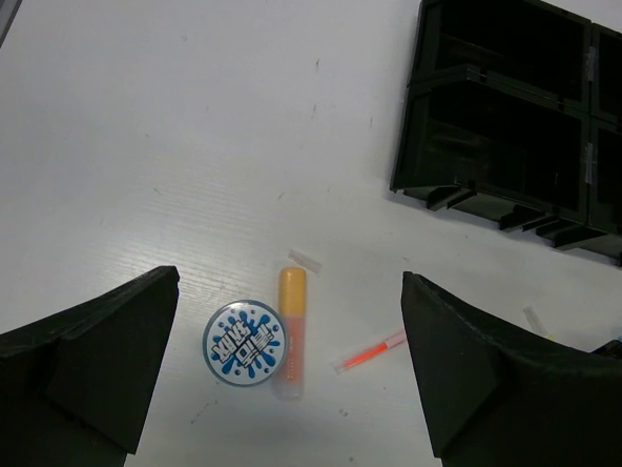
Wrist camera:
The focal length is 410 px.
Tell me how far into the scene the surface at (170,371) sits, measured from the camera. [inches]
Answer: Around 13.8 in.
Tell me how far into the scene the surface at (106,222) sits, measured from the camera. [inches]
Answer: Somewhere near 14.4 in.
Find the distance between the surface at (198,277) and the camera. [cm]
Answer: Roughly 37.4 cm.
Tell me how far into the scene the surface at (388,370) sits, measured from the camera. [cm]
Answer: It's 39.5 cm away.
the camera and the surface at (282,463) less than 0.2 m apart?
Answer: no
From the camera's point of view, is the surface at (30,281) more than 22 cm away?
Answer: yes
